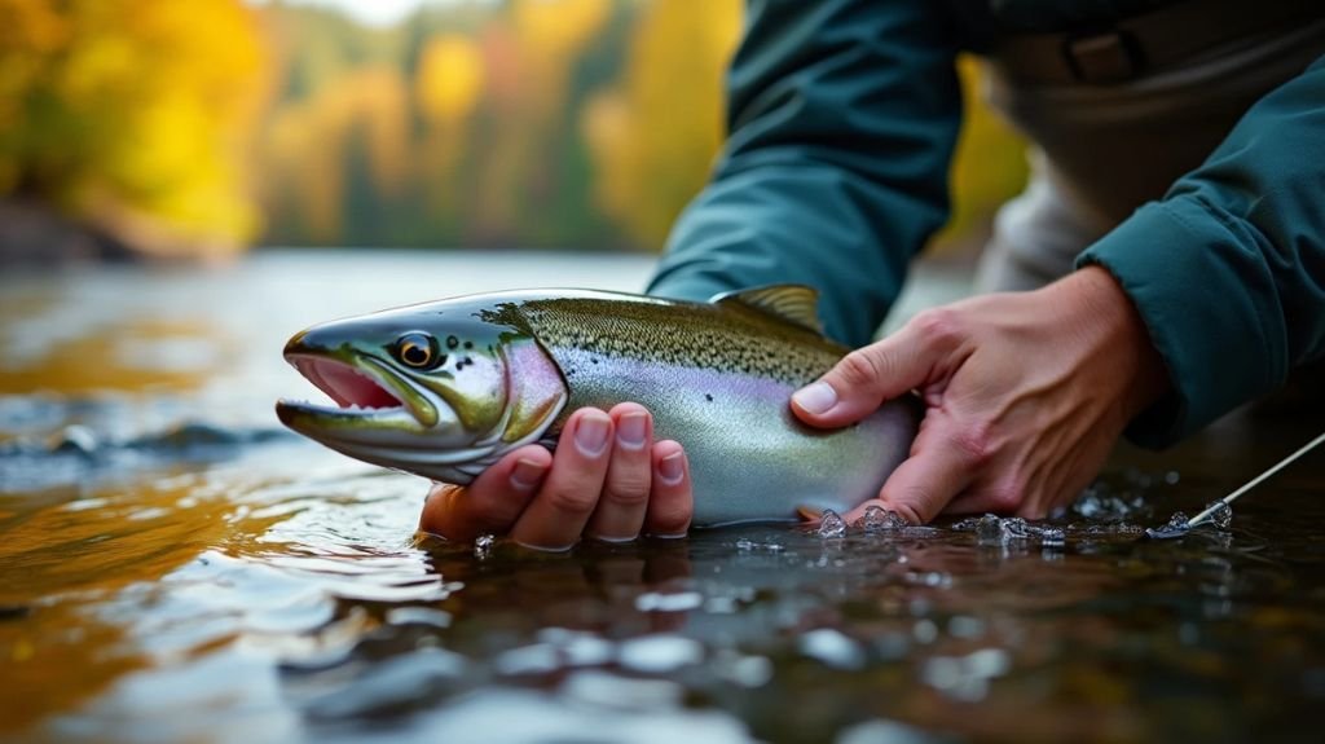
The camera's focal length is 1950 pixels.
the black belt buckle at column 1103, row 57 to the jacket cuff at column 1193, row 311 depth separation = 20.2 centimeters.
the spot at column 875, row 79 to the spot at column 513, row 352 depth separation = 30.2 centimeters.
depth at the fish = 80.5 centimeters.
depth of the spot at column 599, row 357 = 80.5 centimeters.
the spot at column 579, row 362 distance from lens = 79.9 centimeters.
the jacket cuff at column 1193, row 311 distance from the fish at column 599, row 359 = 25.3 centimeters.
